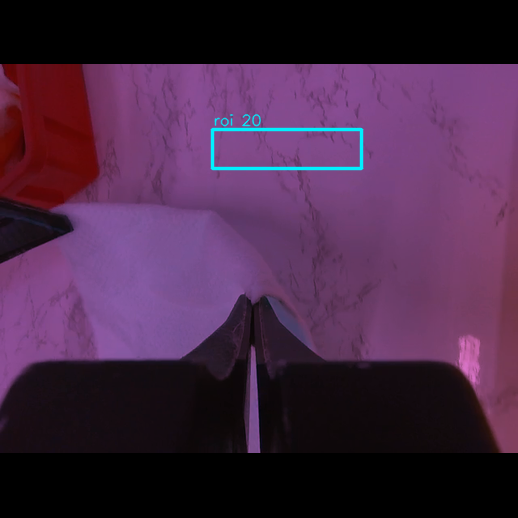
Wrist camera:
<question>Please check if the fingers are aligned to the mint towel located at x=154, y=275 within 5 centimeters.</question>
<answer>No.</answer>
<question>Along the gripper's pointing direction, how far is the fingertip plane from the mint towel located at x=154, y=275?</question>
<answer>7.3 centimeters.</answer>
